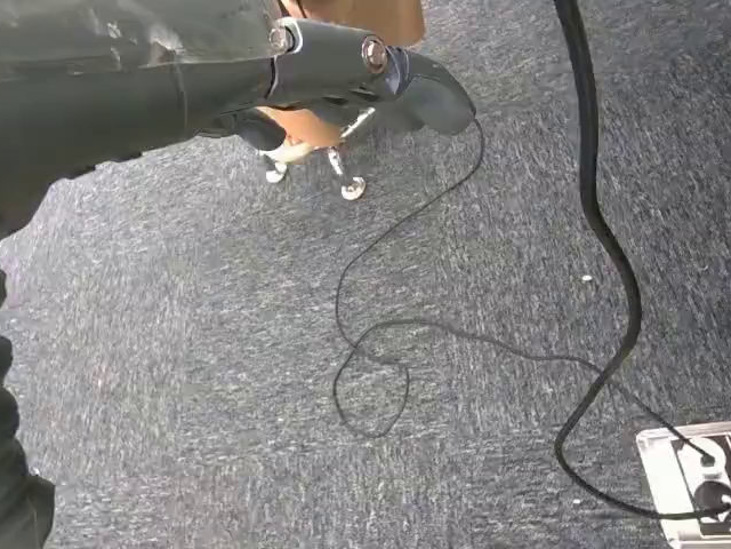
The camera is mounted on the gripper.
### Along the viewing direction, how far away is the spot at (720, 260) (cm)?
Depth: 58.8 centimetres.

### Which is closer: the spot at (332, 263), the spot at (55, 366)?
Going with the spot at (332, 263).

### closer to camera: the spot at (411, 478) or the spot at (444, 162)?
Looks like the spot at (411, 478).

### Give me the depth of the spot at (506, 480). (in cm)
59.1 centimetres or so.

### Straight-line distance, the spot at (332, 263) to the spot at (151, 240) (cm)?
About 53.7 centimetres.

